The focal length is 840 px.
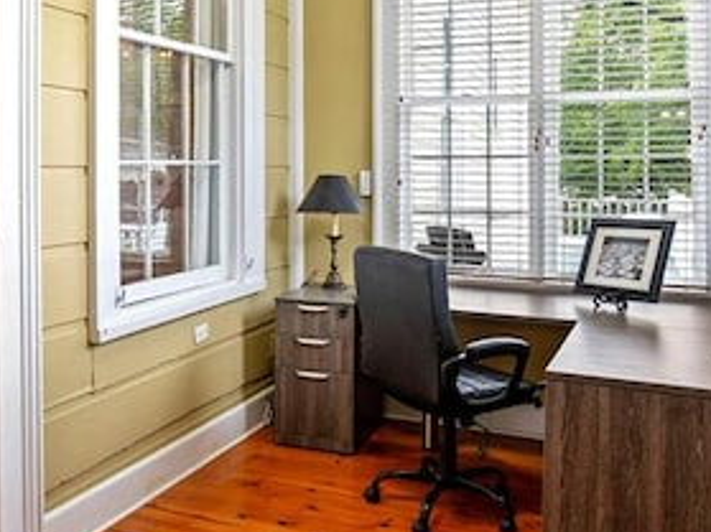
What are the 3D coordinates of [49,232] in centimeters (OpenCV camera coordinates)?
(-94, -10, 251)

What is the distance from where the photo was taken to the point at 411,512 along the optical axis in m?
3.11

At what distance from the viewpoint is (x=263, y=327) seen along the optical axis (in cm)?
397

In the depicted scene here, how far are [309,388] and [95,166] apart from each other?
1451mm

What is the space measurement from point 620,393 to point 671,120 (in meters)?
1.75

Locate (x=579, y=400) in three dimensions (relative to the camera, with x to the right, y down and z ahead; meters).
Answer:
(0.59, 0.35, 2.40)

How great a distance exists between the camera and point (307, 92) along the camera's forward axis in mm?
4158

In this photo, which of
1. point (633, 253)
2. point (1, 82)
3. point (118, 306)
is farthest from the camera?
point (633, 253)

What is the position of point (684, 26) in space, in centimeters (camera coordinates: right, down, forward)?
(138, -102, 360)

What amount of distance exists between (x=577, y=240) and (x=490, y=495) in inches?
51.4

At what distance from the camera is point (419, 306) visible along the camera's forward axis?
9.55ft

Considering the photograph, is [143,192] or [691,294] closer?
[143,192]

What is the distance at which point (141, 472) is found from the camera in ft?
10.0

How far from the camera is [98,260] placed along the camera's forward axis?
2.71 m

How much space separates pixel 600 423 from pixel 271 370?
200cm

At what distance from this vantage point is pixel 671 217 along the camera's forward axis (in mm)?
3690

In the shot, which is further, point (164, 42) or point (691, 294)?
point (691, 294)

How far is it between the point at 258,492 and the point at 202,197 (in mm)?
1190

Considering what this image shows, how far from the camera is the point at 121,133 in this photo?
2.89m

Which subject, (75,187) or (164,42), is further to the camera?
(164,42)

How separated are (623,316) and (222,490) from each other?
1.62 m

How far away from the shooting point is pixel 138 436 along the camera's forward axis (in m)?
3.06

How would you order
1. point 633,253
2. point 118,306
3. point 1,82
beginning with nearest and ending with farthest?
1. point 1,82
2. point 118,306
3. point 633,253
